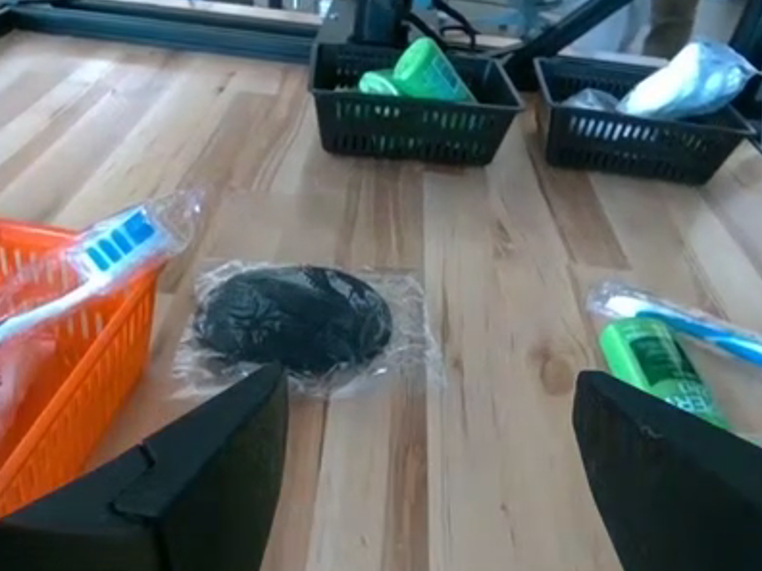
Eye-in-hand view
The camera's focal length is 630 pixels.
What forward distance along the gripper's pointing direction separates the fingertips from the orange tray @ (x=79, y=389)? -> Approx. 3.6 inches.
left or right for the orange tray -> My answer: left.
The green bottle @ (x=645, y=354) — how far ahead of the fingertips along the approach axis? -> Estimated 6.8 inches.
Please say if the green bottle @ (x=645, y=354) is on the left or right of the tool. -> Hmm, right.
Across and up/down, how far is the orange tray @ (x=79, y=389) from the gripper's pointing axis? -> Shift 4.4 inches left and 1.8 inches down.
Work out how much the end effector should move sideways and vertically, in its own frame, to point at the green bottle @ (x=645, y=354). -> Shift 4.6 inches right and 2.8 inches down.
